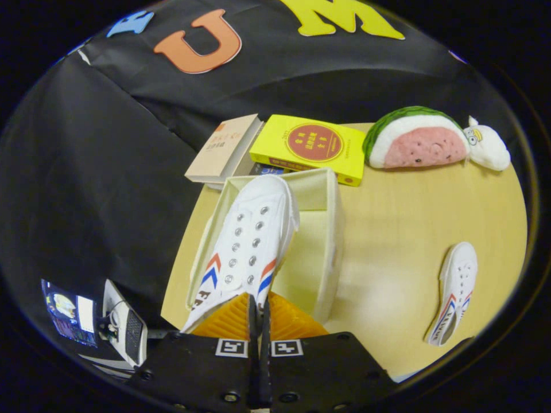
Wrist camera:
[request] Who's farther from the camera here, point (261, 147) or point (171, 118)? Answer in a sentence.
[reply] That would be point (171, 118).
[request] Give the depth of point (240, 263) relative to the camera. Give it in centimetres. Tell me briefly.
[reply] About 14.7 centimetres from the camera.
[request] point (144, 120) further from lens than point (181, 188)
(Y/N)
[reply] N
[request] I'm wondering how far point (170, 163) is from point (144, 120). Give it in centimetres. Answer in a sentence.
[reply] The distance is about 29.3 centimetres.
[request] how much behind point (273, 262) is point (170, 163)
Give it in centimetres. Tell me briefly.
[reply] Roughly 63.7 centimetres farther from the camera.
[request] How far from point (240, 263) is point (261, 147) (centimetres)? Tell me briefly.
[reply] 34.4 centimetres or so.
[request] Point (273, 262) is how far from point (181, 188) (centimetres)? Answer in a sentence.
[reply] That's roughly 87.1 centimetres.
